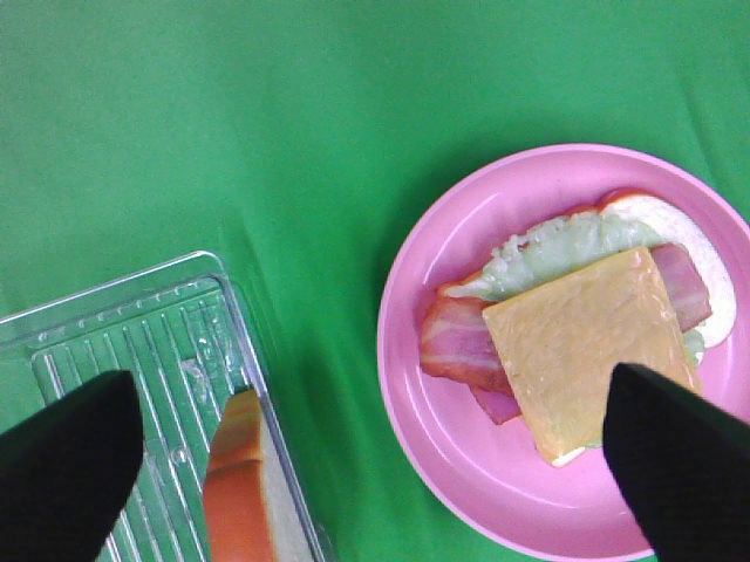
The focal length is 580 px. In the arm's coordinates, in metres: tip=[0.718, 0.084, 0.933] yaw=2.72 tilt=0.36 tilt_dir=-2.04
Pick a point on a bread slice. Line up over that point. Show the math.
Bread slice: at (253, 523)
Spot straight below the gripper: (358, 312)
Offset right in the image ≈ -0.035 m
Offset up in the image ≈ -0.056 m
Image right, in the arm's axes = (cos(yaw), sin(yaw)) = (cos(2.72), sin(2.72)) = (-0.912, 0.409)
Image up, in the arm's axes = (-sin(yaw), cos(yaw)) = (-0.409, -0.912)
Move = offset right · image right + offset up · image up = -0.035 · (-0.912, 0.409) + (-0.056) · (-0.409, -0.912) = (0.055, 0.037) m
Target = tip + move = (0.718, 0.084) + (0.055, 0.037) = (0.773, 0.121) m
Distance to move = √(0.055² + 0.037²) = 0.066 m
Lined up before moving (within 0.02 m)? 0.066 ≥ 0.02, so no
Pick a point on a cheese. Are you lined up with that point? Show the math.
Cheese: at (560, 334)
Spot straight below the gripper: (358, 312)
Offset right in the image ≈ 0.100 m
Offset up in the image ≈ -0.006 m
Image right, in the arm's axes = (cos(yaw), sin(yaw)) = (cos(2.72), sin(2.72)) = (-0.912, 0.409)
Image up, in the arm's axes = (-sin(yaw), cos(yaw)) = (-0.409, -0.912)
Move = offset right · image right + offset up · image up = 0.100 · (-0.912, 0.409) + (-0.006) · (-0.409, -0.912) = (-0.089, 0.046) m
Target = tip + move = (0.718, 0.084) + (-0.089, 0.046) = (0.629, 0.130) m
Distance to move = √((-0.089)² + 0.046²) = 0.100 m
Lined up (within 0.02 m)? 0.100 ≥ 0.02, so no
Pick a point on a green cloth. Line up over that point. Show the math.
Green cloth: at (279, 137)
Spot straight below the gripper: (358, 312)
Offset right in the image ≈ -0.045 m
Offset up in the image ≈ 0.096 m
Image right, in the arm's axes = (cos(yaw), sin(yaw)) = (cos(2.72), sin(2.72)) = (-0.912, 0.409)
Image up, in the arm's axes = (-sin(yaw), cos(yaw)) = (-0.409, -0.912)
Move = offset right · image right + offset up · image up = -0.045 · (-0.912, 0.409) + 0.096 · (-0.409, -0.912) = (0.002, -0.106) m
Target = tip + move = (0.718, 0.084) + (0.002, -0.106) = (0.720, -0.022) m
Distance to move = √(0.002² + (-0.106)²) = 0.106 m
Lined up before moving (within 0.02 m)? 0.106 ≥ 0.02, so no
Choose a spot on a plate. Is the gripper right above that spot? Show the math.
Plate: at (553, 514)
Spot straight below the gripper: (358, 312)
Offset right in the image ≈ 0.104 m
Offset up in the image ≈ -0.102 m
Image right, in the arm's axes = (cos(yaw), sin(yaw)) = (cos(2.72), sin(2.72)) = (-0.912, 0.409)
Image up, in the arm's axes = (-sin(yaw), cos(yaw)) = (-0.409, -0.912)
Move = offset right · image right + offset up · image up = 0.104 · (-0.912, 0.409) + (-0.102) · (-0.409, -0.912) = (-0.053, 0.136) m
Target = tip + move = (0.718, 0.084) + (-0.053, 0.136) = (0.665, 0.220) m
Distance to move = √((-0.053)² + 0.136²) = 0.146 m
Lined up (within 0.02 m)? 0.146 ≥ 0.02, so no
